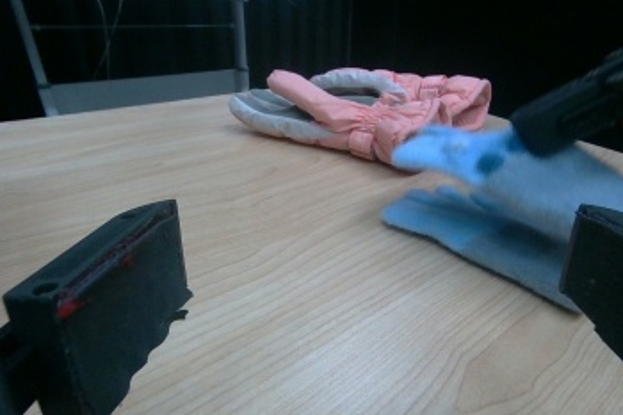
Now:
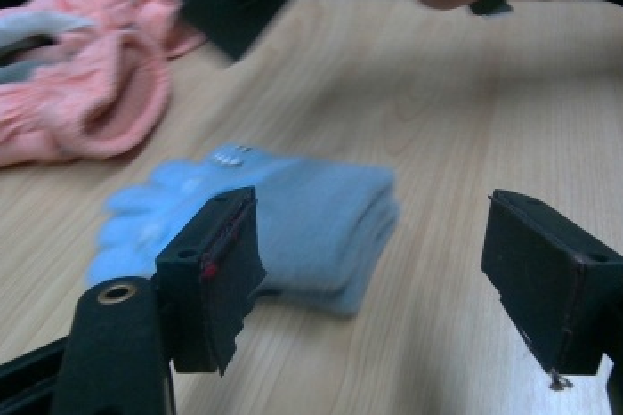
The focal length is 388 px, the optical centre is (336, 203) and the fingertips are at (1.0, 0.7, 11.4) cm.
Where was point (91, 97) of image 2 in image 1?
[414, 125]
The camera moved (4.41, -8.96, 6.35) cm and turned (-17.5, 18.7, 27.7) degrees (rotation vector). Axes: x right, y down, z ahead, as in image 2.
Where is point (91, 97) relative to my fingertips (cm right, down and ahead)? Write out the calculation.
Match in image 1: (414, 125)
Lens distortion: small
Corrected for the turn = (414, 125) rotated by (17.5, -18.7, -27.7) degrees = (209, -8)
Shift in x = 209 − 91 = 118 px
Pixels from centre = 209 − 336 = -127 px
Depth = (focal length × move right − pixels from centre × move ahead) ÷ shift = (388 × 4.41 − (-127) × 6.35) ÷ 118 = (1711.08 − (-806.45)) ÷ 118 = 2517.53 ÷ 118 = 21.3 cm
Right of the camera ≈ -13.6 cm
Down from the camera ≈ -5.9 cm
Offset = (right, down, depth) − fingertips = (-13.6, -5.9, 21.3) − (1.0, 0.7, 11.4) = (-14.6, -6.6, 9.9) cm
Would closing now pinch that exact spot? no
